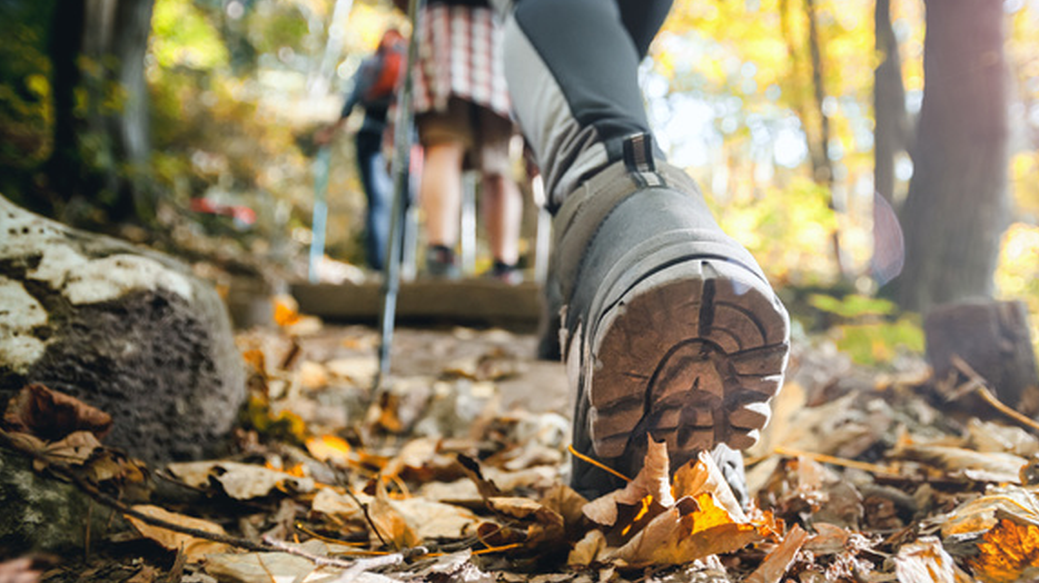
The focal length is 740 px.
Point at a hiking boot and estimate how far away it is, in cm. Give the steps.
Location: (662, 324)
Endpoints: (629, 142), (683, 462)
Apparent span = √((683 - 629)² + (462 - 142)²) = 325 px
Real span ≈ 20.9 cm
Distance = focal length · real span / apparent span = 740 · 20.9 / 325 = 47.6 cm
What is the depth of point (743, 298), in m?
0.457
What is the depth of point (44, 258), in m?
0.608
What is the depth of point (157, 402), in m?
0.635
